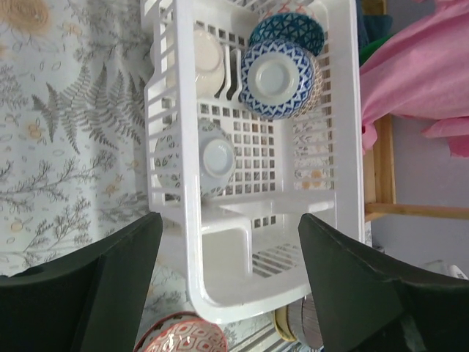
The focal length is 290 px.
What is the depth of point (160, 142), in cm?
31.5
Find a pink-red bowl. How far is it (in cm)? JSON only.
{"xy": [182, 339], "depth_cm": 32.4}
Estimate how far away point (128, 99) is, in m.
0.350
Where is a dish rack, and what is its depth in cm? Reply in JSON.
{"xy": [184, 147], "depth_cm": 23.3}
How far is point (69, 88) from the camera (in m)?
0.308
